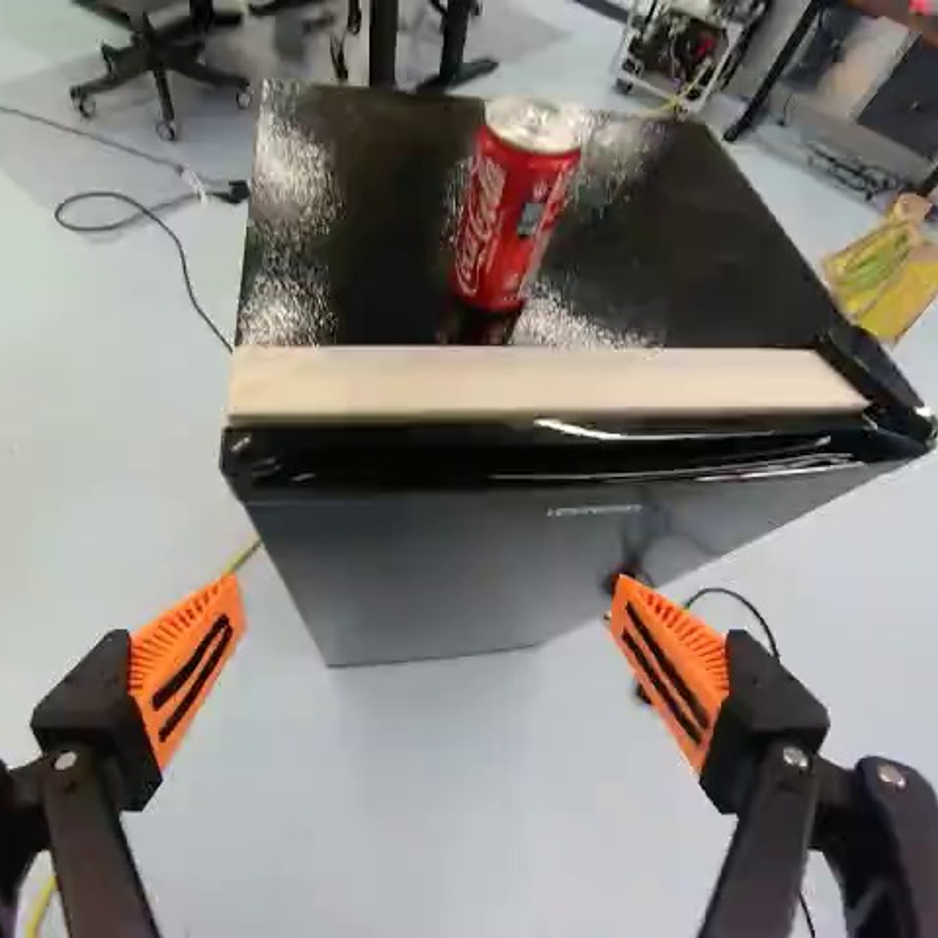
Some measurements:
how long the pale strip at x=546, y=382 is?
I'd put the pale strip at x=546, y=382 at 433 mm.
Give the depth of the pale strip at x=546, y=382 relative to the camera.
The depth is 315 mm.
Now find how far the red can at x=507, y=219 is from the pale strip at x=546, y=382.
I get 101 mm.
